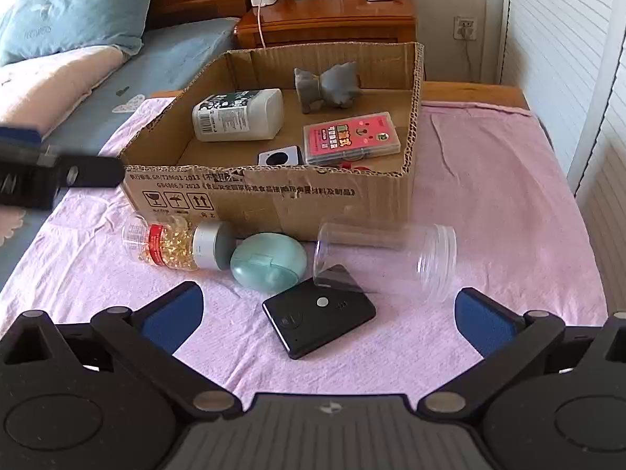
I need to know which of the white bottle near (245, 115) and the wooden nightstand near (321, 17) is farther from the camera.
The wooden nightstand

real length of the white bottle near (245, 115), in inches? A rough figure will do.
4 in

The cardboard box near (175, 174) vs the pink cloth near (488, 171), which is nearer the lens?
The cardboard box

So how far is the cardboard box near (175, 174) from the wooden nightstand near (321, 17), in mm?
772 mm

